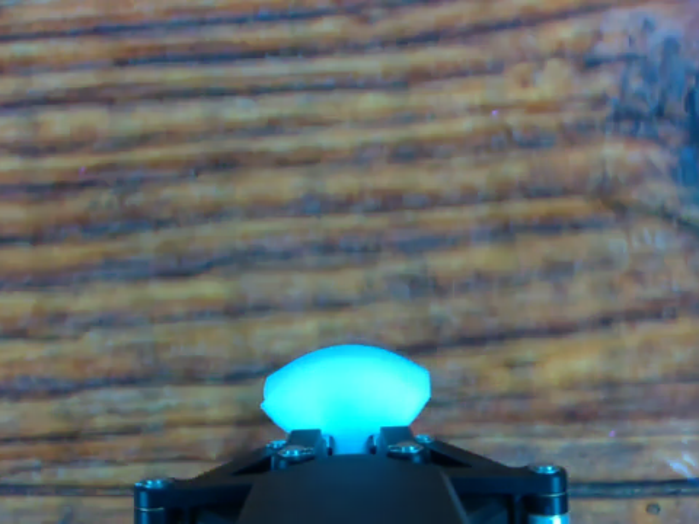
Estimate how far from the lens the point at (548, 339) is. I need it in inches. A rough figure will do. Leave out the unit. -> 11
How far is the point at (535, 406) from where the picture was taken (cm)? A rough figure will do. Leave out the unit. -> 28
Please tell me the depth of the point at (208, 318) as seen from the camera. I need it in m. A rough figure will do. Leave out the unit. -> 0.28
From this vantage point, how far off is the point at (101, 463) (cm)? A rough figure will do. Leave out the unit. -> 29
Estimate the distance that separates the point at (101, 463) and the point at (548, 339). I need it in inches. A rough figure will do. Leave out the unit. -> 8
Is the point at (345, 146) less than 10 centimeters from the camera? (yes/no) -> no
